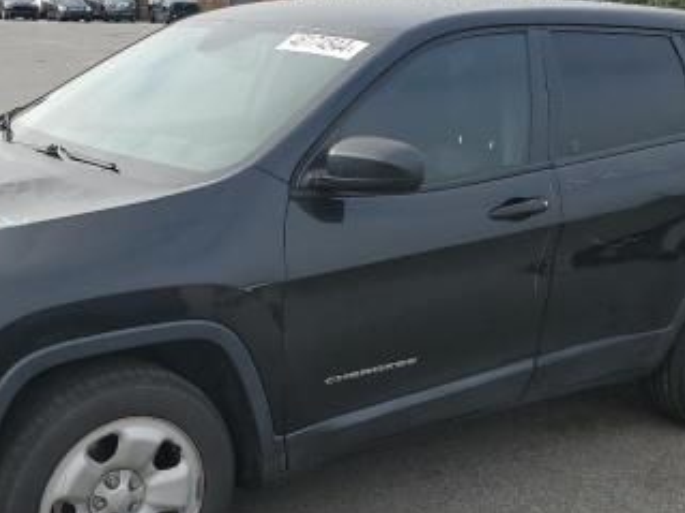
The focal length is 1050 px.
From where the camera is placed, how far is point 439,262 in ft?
11.2

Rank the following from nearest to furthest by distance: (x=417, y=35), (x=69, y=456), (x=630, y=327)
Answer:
(x=69, y=456) → (x=417, y=35) → (x=630, y=327)

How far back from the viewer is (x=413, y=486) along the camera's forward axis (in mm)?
3882

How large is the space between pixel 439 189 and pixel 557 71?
30.9 inches

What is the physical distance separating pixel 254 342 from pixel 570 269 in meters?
1.35

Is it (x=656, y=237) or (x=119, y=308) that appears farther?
(x=656, y=237)

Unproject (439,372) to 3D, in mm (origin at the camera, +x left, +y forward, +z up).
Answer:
(-317, 3520, -385)

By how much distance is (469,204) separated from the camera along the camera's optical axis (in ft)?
11.5

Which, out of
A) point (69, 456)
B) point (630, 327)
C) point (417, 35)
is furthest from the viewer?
point (630, 327)

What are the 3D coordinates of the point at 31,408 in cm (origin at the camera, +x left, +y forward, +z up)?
(80, 263, -39)

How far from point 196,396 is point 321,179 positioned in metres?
0.73

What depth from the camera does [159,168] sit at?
10.5 feet

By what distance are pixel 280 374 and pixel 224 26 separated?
5.03 ft

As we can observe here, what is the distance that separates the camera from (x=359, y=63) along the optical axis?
3.38 metres

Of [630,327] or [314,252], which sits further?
[630,327]

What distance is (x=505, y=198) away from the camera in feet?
11.8

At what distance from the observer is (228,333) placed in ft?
9.56

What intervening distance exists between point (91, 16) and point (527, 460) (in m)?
48.1

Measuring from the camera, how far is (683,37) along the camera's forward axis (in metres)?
4.48

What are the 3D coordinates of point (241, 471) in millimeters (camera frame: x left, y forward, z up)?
(306, 3160, -654)

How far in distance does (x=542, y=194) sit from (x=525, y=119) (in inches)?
10.8

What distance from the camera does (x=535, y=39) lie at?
12.8 feet
